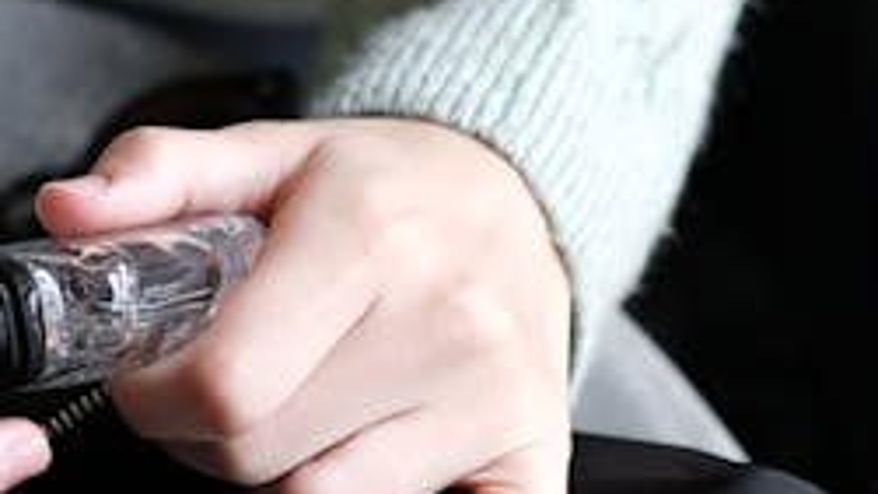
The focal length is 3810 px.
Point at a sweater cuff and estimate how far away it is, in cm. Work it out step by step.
Position in the image: (571, 96)
Edge pixels: (316, 113), (725, 50)
Size in the image = sqrt((725 - 316)**2 + (113 - 50)**2) = 414 px
Real size ~ 8.8 cm
Depth = focal length * real size / size in the image = 3810 * 8.8 / 414 = 81.0 cm
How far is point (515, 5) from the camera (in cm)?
81.4
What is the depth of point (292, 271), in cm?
73.7
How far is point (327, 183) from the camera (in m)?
0.757
